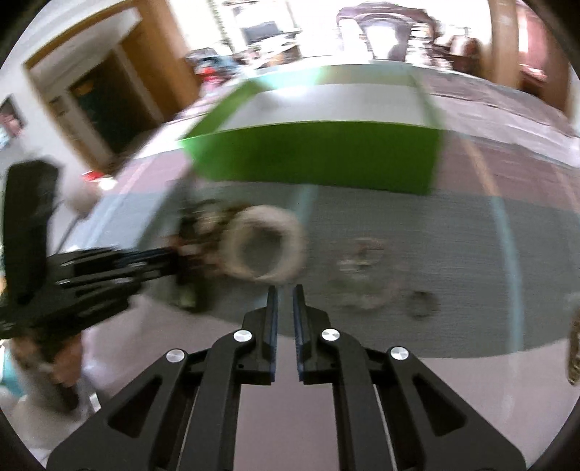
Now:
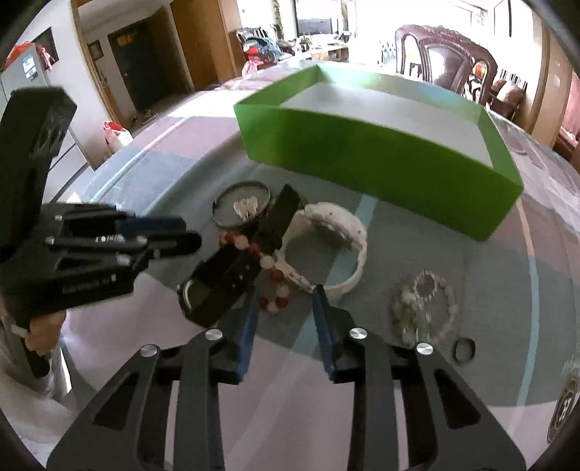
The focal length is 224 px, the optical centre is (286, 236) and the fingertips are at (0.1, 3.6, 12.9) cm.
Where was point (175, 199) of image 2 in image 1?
[154, 230]
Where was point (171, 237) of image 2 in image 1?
[158, 260]
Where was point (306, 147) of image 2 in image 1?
[252, 158]
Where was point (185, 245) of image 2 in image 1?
[171, 264]
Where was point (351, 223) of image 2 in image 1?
[283, 215]
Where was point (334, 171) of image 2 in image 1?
[281, 172]
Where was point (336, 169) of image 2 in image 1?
[282, 170]
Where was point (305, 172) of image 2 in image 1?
[256, 180]
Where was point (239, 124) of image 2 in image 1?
[191, 154]
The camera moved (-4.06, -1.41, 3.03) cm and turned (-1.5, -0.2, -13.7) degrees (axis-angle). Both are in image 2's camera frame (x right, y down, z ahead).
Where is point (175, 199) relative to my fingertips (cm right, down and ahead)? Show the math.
In image 1: (154, 230)
Lens distortion: too large to triangulate
Depth ≈ 21.9 cm
Right of the camera ≈ -12.1 cm
Down from the camera ≈ -4.0 cm
From the fingertips = (right, down, depth) − fingertips = (-12.1, -4.0, 21.9) − (0.1, 3.6, 12.9) = (-12.2, -7.6, 9.0) cm
Is that point where the fingertips would close? no
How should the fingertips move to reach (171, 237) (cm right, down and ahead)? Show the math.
In image 1: (158, 260)
Lens distortion: too large to triangulate
Depth ≈ 13.3 cm
Right of the camera ≈ -7.5 cm
Down from the camera ≈ 0.1 cm
From the fingertips = (right, down, depth) − fingertips = (-7.5, 0.1, 13.3) − (0.1, 3.6, 12.9) = (-7.6, -3.5, 0.4) cm
Is that point where the fingertips would close? no
